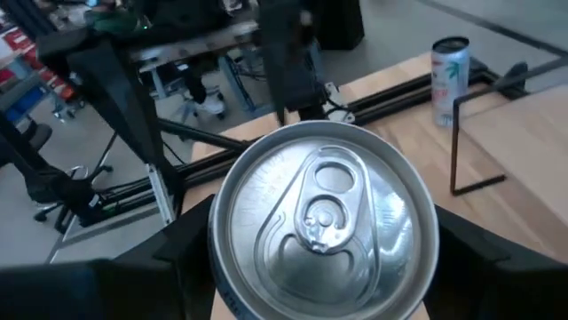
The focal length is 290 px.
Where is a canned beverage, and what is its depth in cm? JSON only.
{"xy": [324, 222], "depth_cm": 7.3}
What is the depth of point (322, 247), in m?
0.07
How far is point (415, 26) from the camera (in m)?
2.58
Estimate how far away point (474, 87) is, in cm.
57.9
